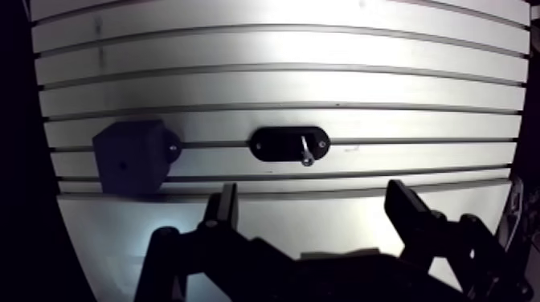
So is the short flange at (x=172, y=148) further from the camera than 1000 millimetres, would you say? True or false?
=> false
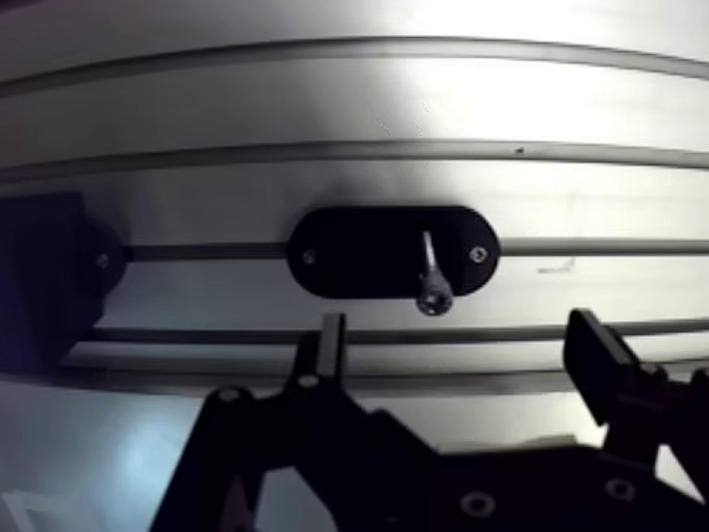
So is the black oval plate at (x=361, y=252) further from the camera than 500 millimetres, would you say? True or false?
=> false
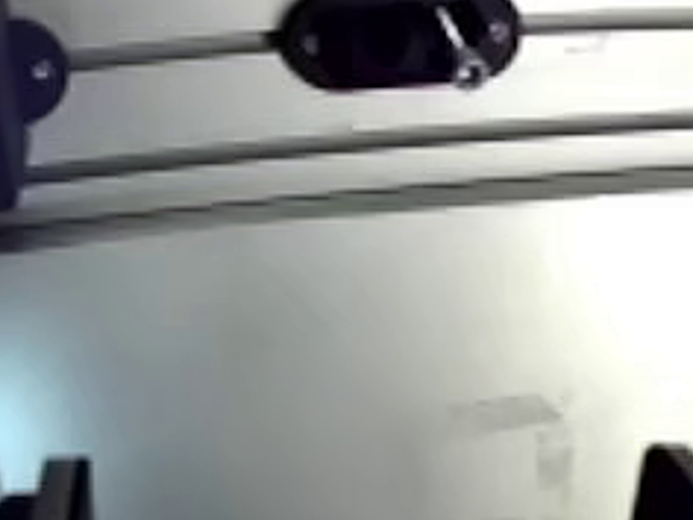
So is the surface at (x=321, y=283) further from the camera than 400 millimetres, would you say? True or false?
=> true
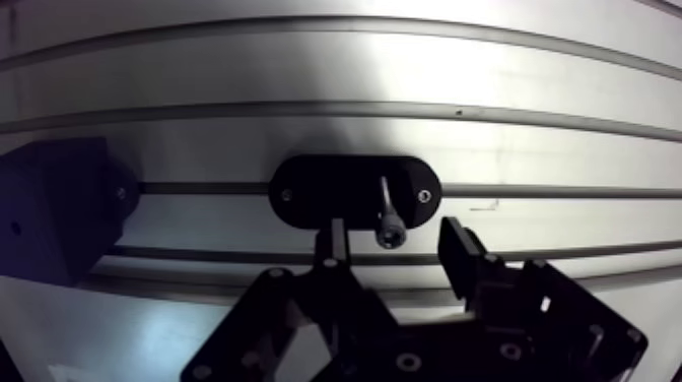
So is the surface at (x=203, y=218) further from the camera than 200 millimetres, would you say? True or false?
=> true
